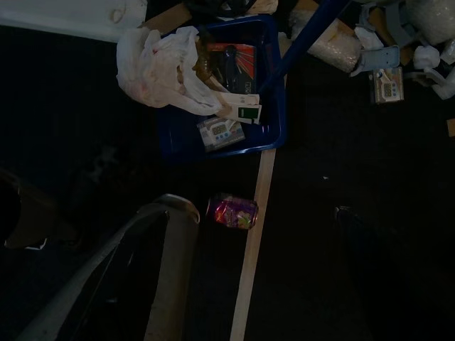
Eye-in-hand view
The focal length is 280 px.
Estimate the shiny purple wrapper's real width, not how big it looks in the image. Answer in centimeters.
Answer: ~6.4 cm
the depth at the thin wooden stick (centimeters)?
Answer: ~63.8 cm
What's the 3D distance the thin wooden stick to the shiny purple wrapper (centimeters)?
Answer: ~10.5 cm
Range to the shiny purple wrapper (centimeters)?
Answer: ~58.4 cm
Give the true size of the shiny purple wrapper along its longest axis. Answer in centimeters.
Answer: ~10.3 cm
